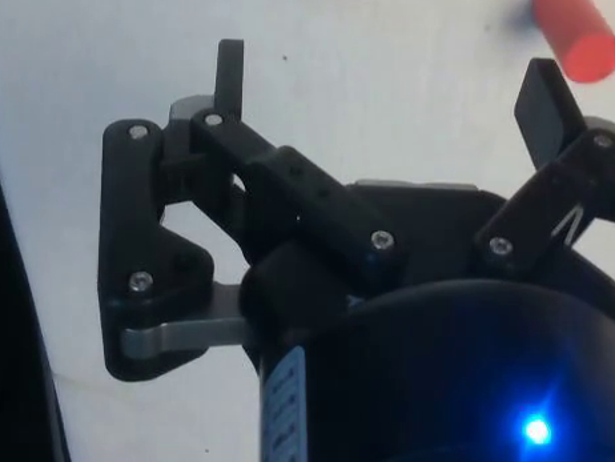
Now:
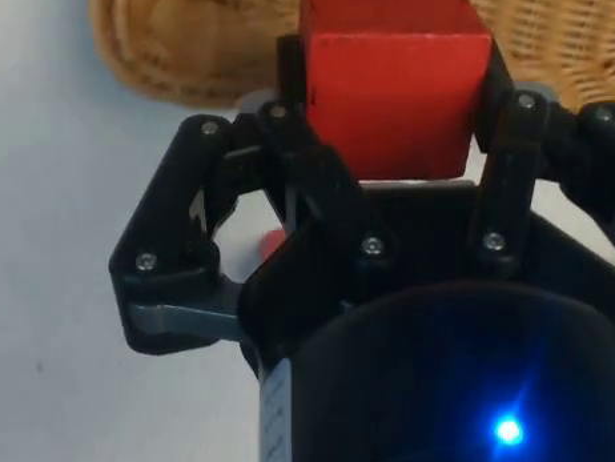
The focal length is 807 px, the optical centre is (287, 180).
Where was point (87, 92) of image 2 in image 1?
out of view
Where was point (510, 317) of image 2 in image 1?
on the gripper
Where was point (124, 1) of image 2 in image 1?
out of view
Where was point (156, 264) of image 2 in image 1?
moved
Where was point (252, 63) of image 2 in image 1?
out of view
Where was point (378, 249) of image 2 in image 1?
moved
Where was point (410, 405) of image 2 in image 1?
on the gripper
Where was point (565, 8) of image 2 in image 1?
out of view
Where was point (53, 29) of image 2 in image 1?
out of view
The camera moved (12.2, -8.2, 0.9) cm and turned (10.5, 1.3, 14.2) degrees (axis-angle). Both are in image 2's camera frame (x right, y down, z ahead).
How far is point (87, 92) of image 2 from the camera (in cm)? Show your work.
Same point in image 1: out of view, so can't triangulate
Depth by eye ≈ 38.5 cm
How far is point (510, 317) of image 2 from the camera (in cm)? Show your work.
Same point in image 1: it moves with the camera, so can't triangulate
Depth by eye ≈ 11.6 cm
